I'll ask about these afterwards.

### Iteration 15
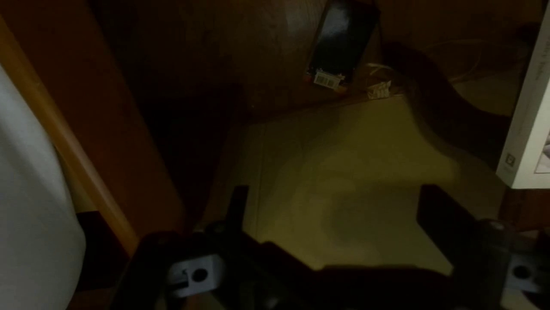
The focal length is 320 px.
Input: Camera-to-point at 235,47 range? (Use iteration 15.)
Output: 28.5 in

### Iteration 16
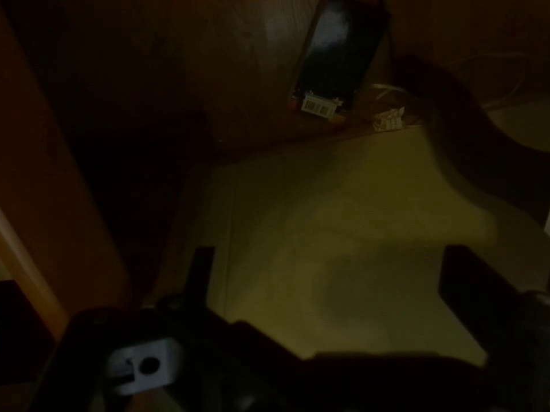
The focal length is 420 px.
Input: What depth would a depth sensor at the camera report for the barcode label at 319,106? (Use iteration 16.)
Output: 29.7 in
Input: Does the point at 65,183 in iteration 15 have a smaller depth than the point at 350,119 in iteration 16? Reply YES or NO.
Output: YES
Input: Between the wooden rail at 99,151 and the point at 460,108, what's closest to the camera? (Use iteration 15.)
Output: The wooden rail at 99,151
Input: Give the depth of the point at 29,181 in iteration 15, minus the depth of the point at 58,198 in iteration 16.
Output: -2.3 in
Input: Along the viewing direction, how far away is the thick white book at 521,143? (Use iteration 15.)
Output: 9.2 in
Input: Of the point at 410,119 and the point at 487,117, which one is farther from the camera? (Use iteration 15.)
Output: The point at 410,119
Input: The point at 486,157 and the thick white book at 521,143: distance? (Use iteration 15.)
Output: 5.2 in
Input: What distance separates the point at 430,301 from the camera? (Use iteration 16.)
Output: 16.9 in
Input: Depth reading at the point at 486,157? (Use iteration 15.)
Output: 14.0 in
